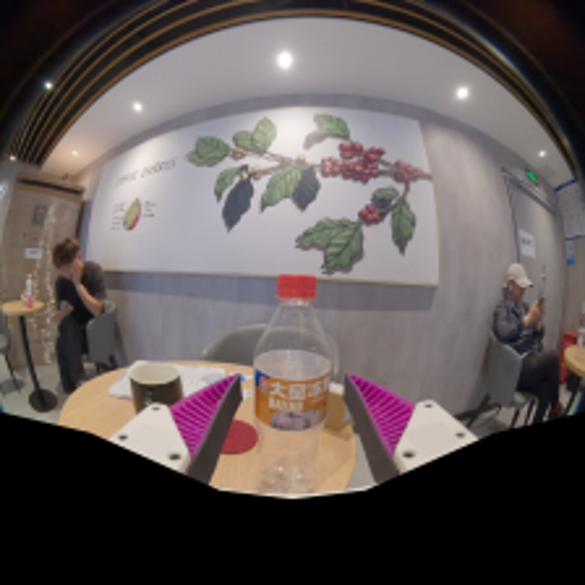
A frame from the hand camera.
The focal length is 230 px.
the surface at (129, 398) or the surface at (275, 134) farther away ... the surface at (275, 134)
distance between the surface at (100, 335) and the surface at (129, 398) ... 1.53 meters
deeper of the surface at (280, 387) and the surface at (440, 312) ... the surface at (440, 312)
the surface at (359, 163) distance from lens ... 1.20 meters
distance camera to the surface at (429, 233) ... 1.17 meters
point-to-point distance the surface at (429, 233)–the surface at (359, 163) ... 0.61 meters
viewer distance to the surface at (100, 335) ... 1.28 meters
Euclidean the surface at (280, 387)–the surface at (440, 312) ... 1.40 meters
